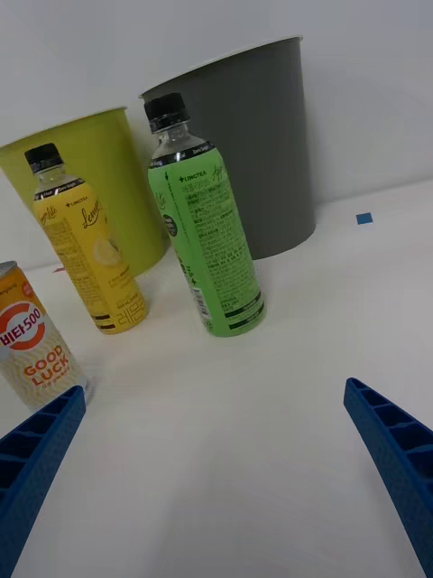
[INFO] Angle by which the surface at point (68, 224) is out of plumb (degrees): 1°
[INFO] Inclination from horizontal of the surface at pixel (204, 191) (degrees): 89°
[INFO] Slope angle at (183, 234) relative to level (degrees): 90°
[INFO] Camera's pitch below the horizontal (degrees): 26°
